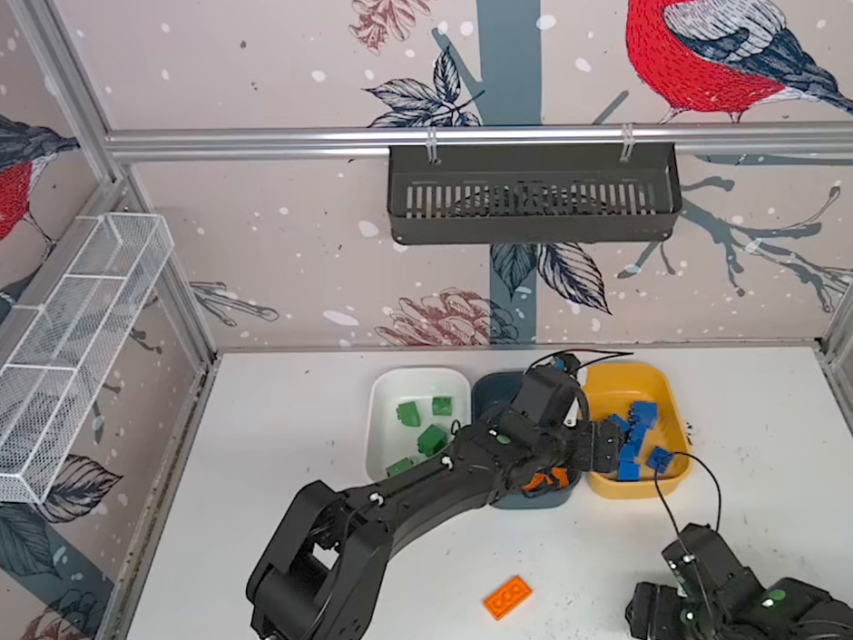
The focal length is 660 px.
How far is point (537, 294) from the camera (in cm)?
119.8
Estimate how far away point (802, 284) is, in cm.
117.7
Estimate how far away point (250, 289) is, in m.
1.180
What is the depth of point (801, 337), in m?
1.274
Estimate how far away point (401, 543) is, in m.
0.567
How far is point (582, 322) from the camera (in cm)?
124.2
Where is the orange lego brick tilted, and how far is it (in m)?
(514, 593), 0.920 m
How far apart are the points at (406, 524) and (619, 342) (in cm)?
81.0
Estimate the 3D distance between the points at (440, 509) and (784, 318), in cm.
89.2
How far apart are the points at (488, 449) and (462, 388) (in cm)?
41.9
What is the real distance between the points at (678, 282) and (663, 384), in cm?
20.6
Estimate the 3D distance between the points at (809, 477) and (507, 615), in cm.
53.9
